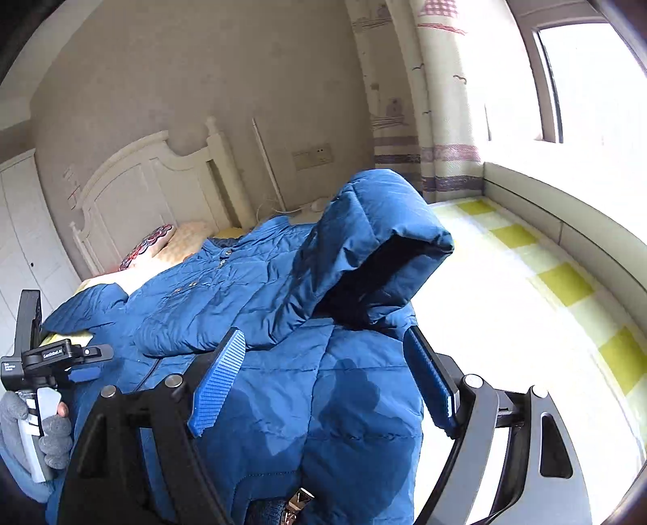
- The white headboard at 133,181 — depth in millimeters?
= 1015
- Which one is more distant from the lens: the patterned curtain at 436,121 or the jacket at 343,404?
= patterned curtain
- depth of point 306,166
(Unit: millimeters)
= 1052
- ok so point 196,136 and point 527,228, which one is further away from the camera in this shot
= point 196,136
- Length of the straight line joining the patterned curtain at 436,121 and the white headboard at 133,181 in millimeters?
= 1439
- I need the depth offset of point 156,250 relative to point 242,456, please. (Unit: millimeters)
= 803
- Camera-to-point 241,261 range in millimeters?
= 360
- Estimate how far from the lens point 408,153 is. (Unit: millimeters)
= 697
